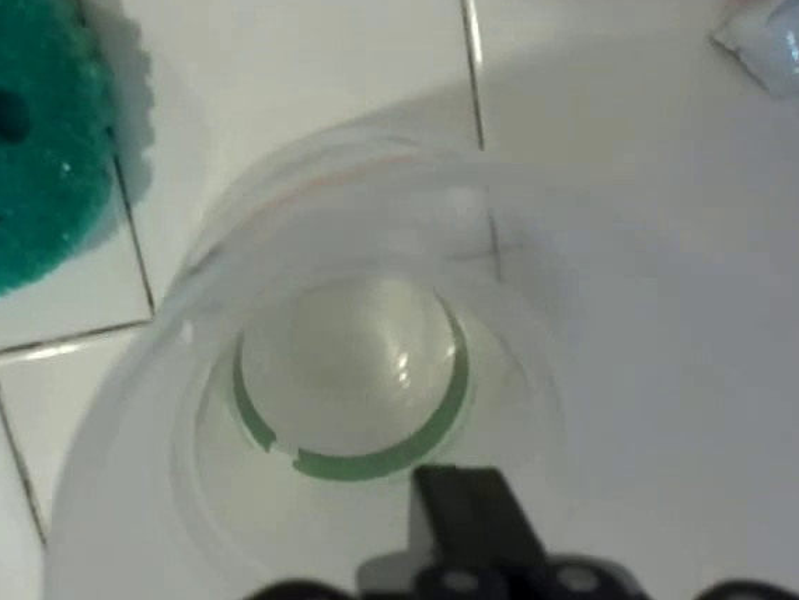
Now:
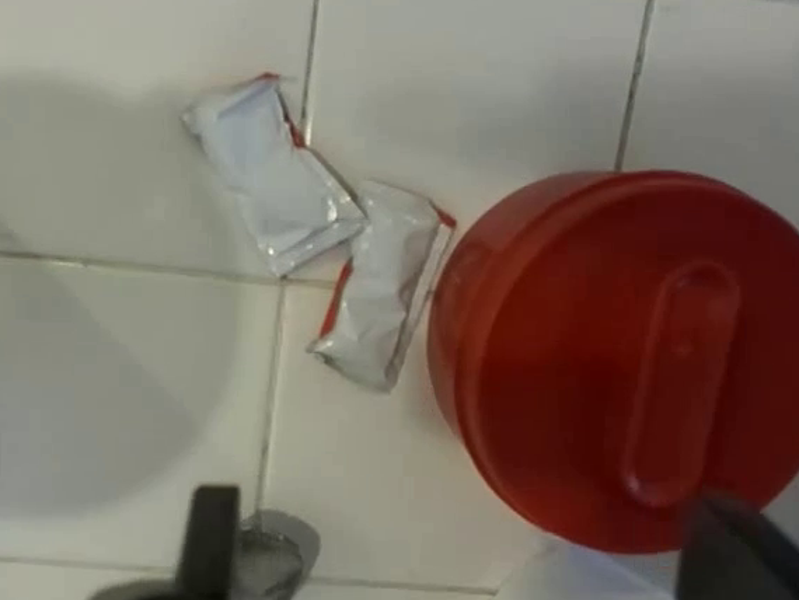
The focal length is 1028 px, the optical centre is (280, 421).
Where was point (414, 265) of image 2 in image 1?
out of view
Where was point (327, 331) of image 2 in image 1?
out of view
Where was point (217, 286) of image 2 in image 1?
[780, 206]
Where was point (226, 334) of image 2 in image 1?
[793, 253]
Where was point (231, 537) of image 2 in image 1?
on the gripper
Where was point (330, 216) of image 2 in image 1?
out of view
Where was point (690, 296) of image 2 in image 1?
out of view
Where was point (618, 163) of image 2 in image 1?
out of view
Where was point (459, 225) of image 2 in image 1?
out of view
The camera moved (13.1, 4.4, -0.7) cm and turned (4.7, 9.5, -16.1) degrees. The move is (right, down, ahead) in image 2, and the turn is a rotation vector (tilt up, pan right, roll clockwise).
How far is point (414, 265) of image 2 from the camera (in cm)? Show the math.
Same point in image 1: out of view, so can't triangulate
Estimated depth ≈ 35.3 cm
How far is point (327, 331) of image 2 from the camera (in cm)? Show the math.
Same point in image 1: out of view, so can't triangulate
Estimated depth ≈ 35.7 cm
